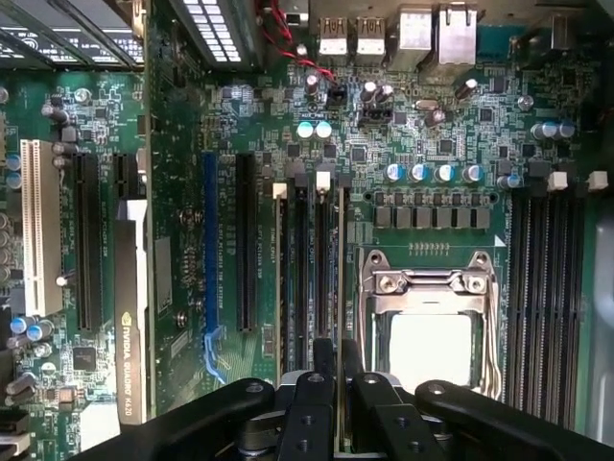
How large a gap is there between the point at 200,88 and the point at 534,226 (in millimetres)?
181

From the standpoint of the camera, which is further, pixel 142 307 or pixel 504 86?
pixel 504 86

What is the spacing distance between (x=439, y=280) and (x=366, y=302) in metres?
0.04

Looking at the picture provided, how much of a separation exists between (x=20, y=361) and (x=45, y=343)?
0.02 m

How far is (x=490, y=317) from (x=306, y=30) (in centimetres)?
17.1

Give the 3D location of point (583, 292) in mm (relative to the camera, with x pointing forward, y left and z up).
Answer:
(201, -150, -31)

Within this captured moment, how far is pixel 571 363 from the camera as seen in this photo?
7.94 inches

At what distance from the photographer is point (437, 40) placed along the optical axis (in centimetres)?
16.6

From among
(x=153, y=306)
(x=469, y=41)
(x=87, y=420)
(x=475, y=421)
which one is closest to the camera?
(x=475, y=421)

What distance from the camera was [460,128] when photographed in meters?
0.20

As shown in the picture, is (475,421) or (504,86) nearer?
(475,421)

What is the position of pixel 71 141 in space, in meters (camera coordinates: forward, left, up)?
(0.191, 0.120, 0.048)

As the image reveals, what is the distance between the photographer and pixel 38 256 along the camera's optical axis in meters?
0.18

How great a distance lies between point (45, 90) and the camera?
191 mm

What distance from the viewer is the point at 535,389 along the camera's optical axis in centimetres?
20.2

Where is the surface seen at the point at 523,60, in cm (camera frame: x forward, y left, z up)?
(19.1, -11.1, 8.9)

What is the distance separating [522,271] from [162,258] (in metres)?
0.18

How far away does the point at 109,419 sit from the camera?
19.4 cm

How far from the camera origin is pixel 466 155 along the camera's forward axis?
7.74 inches

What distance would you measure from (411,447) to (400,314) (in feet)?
0.40

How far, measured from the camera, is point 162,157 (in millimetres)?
134

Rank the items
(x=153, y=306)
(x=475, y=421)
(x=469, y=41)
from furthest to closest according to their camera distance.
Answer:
(x=469, y=41), (x=153, y=306), (x=475, y=421)
